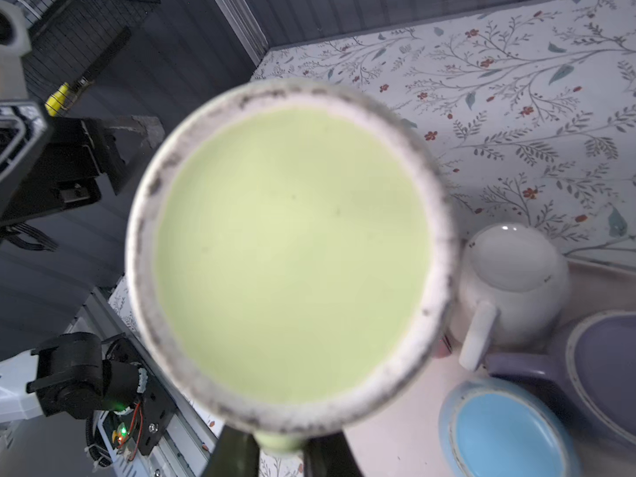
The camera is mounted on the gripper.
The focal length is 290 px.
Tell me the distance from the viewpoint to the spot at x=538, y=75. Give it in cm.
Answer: approx. 40.7 centimeters
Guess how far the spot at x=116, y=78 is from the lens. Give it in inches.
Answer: approx. 22.1 inches
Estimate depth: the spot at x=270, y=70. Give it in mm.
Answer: approx. 716 millimeters
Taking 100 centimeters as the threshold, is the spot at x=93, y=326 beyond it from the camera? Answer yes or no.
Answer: no
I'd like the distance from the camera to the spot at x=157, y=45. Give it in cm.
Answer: approx. 61.0 centimeters
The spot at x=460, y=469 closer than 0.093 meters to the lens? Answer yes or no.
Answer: no
